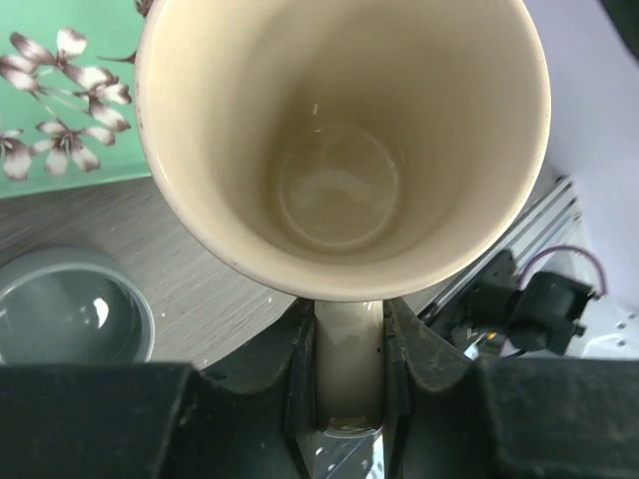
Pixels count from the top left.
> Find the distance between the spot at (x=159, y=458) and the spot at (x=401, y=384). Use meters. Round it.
It comes to 0.05 meters.
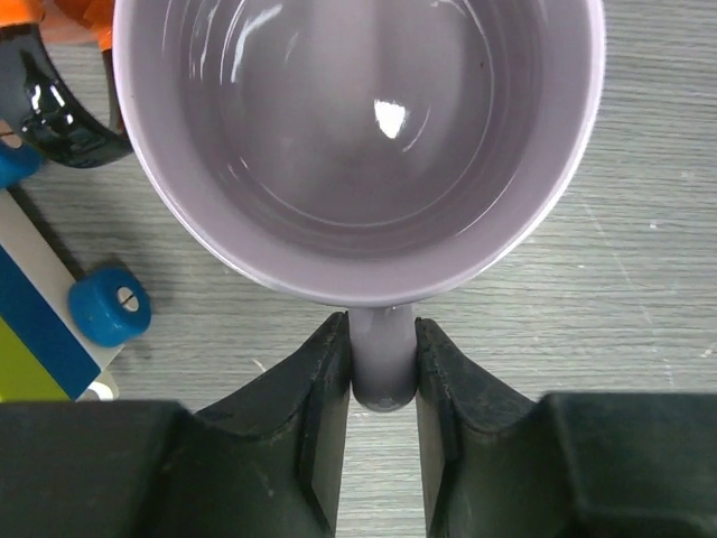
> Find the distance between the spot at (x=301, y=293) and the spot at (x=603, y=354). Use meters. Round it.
It comes to 0.16 meters.
